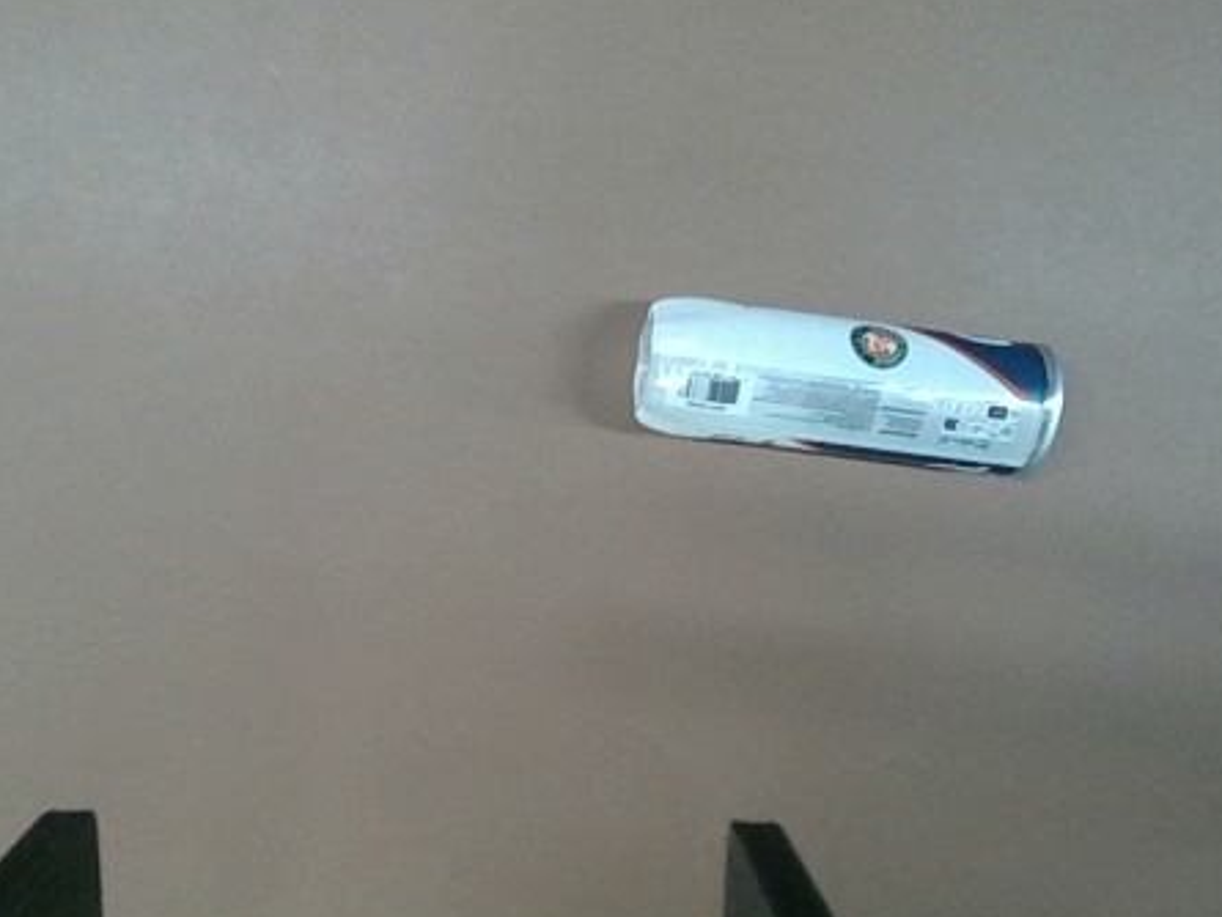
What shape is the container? It is a long cylinder.
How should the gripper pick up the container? Grip it gently across its middle, from side to side, so it doesn't roll or get crushed.
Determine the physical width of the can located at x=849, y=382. 0.069 metres
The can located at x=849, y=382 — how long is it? 0.222 metres
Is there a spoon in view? No, there isn't.
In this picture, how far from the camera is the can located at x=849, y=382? 0.549 metres
